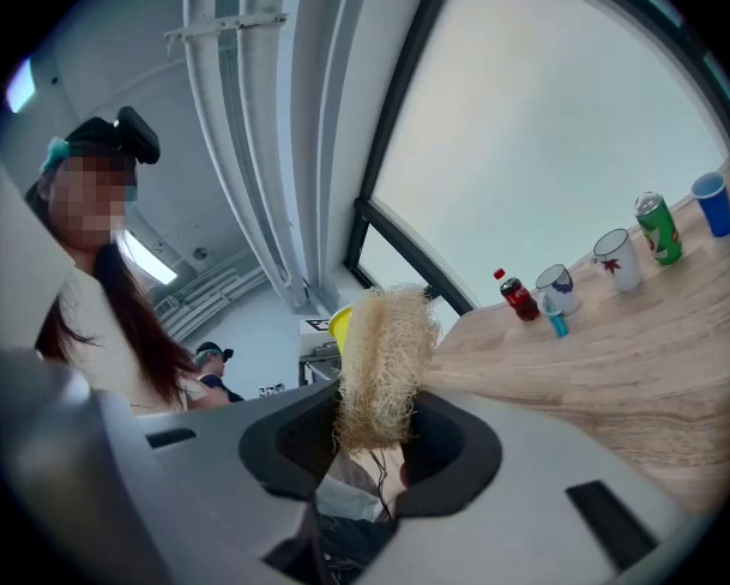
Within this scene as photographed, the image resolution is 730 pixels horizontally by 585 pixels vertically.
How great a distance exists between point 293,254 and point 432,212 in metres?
1.25

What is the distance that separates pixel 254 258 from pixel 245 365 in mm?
1634

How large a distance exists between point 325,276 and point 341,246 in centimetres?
51.4

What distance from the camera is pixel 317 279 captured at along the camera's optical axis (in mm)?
2451

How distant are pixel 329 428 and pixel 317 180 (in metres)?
1.30

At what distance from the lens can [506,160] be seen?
52.2 centimetres

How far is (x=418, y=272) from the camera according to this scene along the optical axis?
1243 millimetres

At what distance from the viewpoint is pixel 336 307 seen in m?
2.58

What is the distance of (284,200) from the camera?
41.71 inches

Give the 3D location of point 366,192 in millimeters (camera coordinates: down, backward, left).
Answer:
(-717, -1200, -5)

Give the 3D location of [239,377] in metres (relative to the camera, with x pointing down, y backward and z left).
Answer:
(1.259, -2.267, 1.881)

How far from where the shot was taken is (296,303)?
2.56 m

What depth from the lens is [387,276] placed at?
5.627 ft

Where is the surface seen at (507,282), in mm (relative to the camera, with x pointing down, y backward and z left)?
(-25, -387, -362)

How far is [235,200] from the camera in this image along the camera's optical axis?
818 mm

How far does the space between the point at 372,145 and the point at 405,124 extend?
0.24 m

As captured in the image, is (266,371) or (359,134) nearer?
(359,134)

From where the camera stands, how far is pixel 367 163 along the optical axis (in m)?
1.01

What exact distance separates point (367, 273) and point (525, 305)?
5.546 ft

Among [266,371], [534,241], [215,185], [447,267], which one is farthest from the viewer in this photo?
[266,371]

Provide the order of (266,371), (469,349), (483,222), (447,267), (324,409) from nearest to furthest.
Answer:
(324,409), (469,349), (483,222), (447,267), (266,371)

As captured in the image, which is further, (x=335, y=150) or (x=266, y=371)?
(x=266, y=371)

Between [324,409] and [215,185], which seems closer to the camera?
[324,409]
